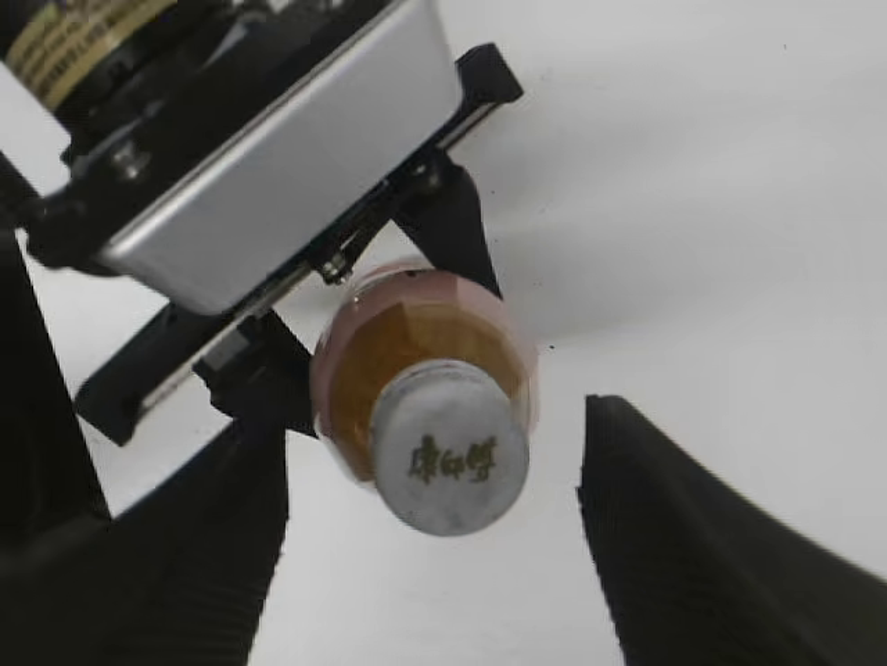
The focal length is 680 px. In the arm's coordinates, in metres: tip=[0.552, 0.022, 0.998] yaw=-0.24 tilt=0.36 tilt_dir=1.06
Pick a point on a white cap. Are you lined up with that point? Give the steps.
White cap: pixel (451, 448)
Spot straight below the gripper: (440, 450)
Offset right in the image ≈ 0.000 m
Offset up in the image ≈ 0.006 m
Image right, in the arm's axes = (cos(yaw), sin(yaw)) = (cos(-0.24), sin(-0.24)) = (0.971, -0.238)
Image up, in the arm's axes = (-sin(yaw), cos(yaw)) = (0.238, 0.971)
Move = offset right * image right + offset up * image up = 0.000 * (0.971, -0.238) + 0.006 * (0.238, 0.971) = (0.001, 0.006) m
Target = tip + move = (0.552, 0.022) + (0.001, 0.006) = (0.553, 0.028) m
Length of the move = sqrt(0.001^2 + 0.006^2) = 0.006 m
Lined up (within 0.02 m)? 0.006 < 0.02, so yes
